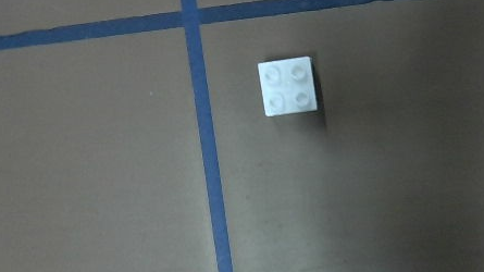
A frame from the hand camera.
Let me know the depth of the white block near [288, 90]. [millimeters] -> The estimated depth of the white block near [288, 90] from the camera is 310 mm.
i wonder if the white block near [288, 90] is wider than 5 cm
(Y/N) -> N.
